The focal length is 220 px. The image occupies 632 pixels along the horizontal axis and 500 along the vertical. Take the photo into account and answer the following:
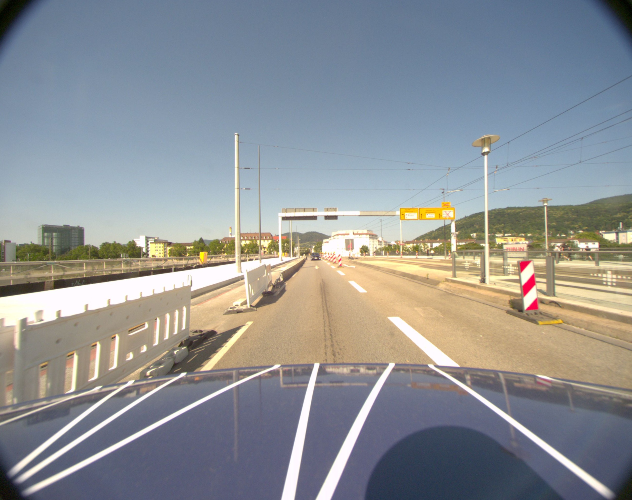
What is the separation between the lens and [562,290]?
625cm

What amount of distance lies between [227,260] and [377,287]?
21.9 metres

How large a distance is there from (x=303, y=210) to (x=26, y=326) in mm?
33272

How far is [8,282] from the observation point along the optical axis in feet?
25.4

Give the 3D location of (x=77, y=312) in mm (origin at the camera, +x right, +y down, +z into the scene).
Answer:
(-6413, 1603, 5940)

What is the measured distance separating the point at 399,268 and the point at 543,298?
433 inches

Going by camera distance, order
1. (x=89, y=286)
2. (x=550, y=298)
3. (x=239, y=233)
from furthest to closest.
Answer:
(x=239, y=233), (x=89, y=286), (x=550, y=298)

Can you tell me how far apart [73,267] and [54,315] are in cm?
598

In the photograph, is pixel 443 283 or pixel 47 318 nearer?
pixel 47 318

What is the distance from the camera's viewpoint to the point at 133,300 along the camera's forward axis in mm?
7355

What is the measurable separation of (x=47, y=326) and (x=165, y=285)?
5.87 m

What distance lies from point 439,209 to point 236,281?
1376 inches

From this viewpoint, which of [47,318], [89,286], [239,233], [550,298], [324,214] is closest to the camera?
[550,298]

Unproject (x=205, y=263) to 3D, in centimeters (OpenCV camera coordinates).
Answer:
(-1044, 101, 2070)

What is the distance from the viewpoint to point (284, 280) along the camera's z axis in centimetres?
1224

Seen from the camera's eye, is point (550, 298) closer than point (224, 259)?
Yes

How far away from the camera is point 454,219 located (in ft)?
119

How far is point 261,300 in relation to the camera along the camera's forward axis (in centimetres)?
776

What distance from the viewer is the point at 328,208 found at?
36.8 m

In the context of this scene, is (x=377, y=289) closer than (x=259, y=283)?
No

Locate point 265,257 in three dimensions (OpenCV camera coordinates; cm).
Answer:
(-1137, 102, 4869)

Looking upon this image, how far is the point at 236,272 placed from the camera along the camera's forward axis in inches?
659

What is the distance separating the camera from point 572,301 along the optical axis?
5084mm
